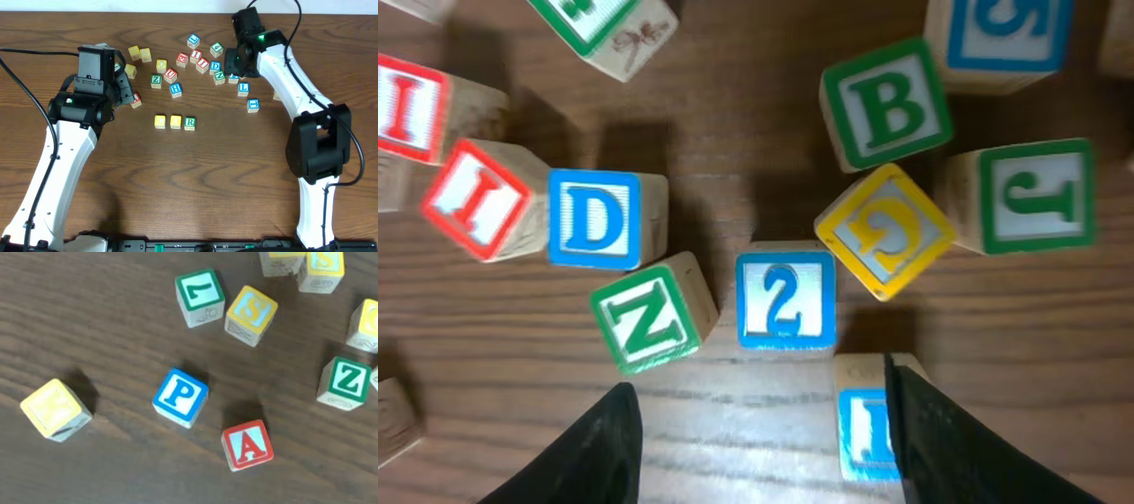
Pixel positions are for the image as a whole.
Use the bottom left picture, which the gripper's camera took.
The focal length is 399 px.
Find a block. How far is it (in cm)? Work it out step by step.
Location: (247, 445)
Endpoints: (225, 452), (268, 437)
Size in the image = sqrt((268 - 225)^2 + (452 - 437)^2) = 46 px
Actual size ≈ 3.2 cm
Distance = focal length * actual size / size in the image = 399 * 3.2 / 46 = 27.8 cm
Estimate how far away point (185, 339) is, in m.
0.319
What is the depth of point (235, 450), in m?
0.276
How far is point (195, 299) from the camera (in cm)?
29.5
